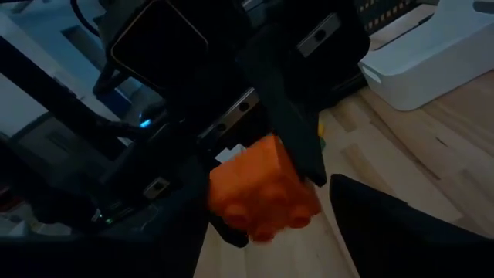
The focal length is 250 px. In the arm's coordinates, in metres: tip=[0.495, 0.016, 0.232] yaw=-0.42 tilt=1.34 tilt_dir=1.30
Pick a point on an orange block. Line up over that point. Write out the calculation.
Orange block: pixel (263, 201)
Spot straight below the gripper: (273, 182)
Offset right in the picture ~ 0.001 m
Offset up in the picture ~ -0.018 m
Picture right, in the arm's axes = (cos(yaw), sin(yaw)) = (cos(-0.42), sin(-0.42)) = (0.913, -0.408)
Picture up, in the arm's axes = (-sin(yaw), cos(yaw)) = (0.408, 0.913)
Move = offset right * picture right + offset up * picture up = 0.001 * (0.913, -0.408) + (-0.018) * (0.408, 0.913) = (-0.006, -0.017) m
New position = tip + move = (0.495, 0.016) + (-0.006, -0.017) = (0.489, -0.001) m
Distance to move = sqrt((-0.006)**2 + (-0.017)**2) = 0.018 m
Lined up already (within 0.02 m)? 0.018 < 0.02, so yes
